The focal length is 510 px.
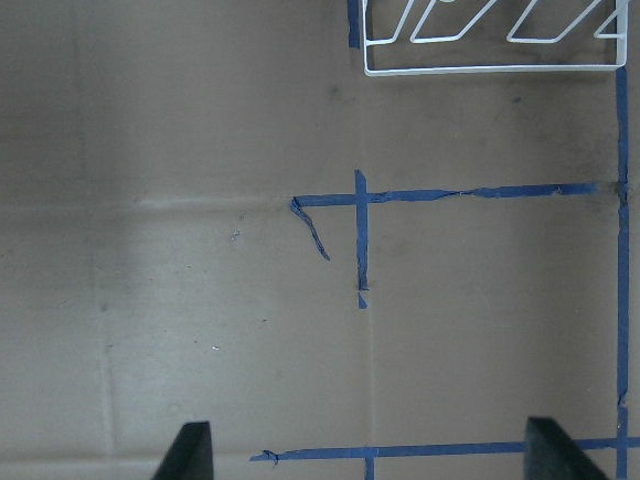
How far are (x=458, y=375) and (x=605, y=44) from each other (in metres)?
0.327

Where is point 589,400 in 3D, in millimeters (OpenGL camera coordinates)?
(253, -150, -476)

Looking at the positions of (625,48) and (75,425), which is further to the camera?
(75,425)

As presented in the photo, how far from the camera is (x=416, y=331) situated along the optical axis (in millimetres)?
476

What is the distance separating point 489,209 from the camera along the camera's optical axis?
467mm

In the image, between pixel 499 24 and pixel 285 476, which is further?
pixel 285 476

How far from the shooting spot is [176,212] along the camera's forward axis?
47.6 cm

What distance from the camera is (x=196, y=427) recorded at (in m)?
0.141

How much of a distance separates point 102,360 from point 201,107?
0.254m

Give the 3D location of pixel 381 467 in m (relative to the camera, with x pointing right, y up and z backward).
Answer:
(0.058, -0.217, -0.485)

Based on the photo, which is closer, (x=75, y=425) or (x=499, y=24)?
(x=499, y=24)

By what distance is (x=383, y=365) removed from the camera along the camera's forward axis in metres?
0.479

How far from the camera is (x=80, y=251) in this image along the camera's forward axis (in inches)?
18.91

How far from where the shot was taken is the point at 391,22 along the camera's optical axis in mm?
459

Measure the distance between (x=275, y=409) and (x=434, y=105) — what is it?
0.318 metres

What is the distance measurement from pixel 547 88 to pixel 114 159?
398 millimetres

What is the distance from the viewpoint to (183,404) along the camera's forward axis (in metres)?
0.487

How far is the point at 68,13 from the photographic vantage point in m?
0.467

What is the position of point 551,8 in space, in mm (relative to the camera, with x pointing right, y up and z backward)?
(205, 206, -453)

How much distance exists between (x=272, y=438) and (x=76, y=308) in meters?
0.221

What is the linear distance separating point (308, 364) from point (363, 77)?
0.269m
